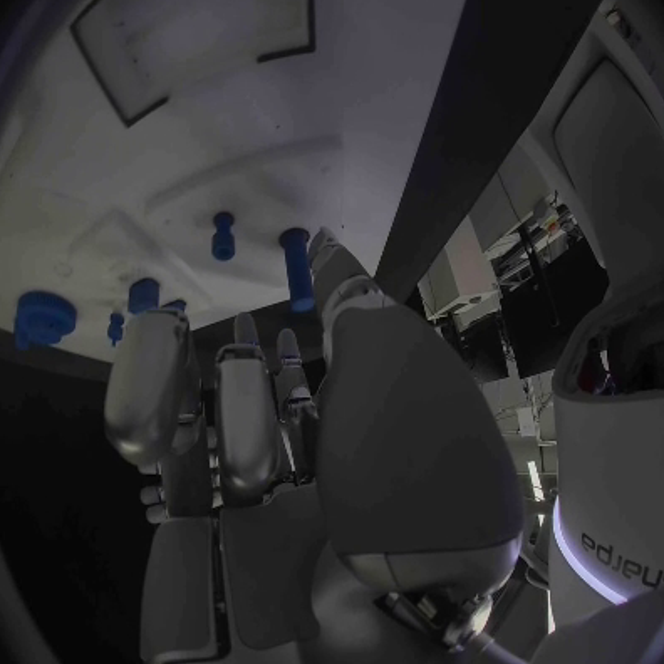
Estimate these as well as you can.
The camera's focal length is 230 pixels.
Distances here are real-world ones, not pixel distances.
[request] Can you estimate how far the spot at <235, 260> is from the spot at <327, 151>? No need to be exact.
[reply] 94 millimeters
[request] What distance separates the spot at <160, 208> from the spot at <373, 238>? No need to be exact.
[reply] 166 millimeters
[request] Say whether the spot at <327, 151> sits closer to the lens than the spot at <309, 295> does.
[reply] yep
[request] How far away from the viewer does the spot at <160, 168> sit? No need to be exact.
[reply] 81 millimeters
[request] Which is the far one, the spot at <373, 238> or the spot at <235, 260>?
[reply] the spot at <373, 238>
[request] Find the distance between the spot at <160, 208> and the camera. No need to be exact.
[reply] 96 millimeters
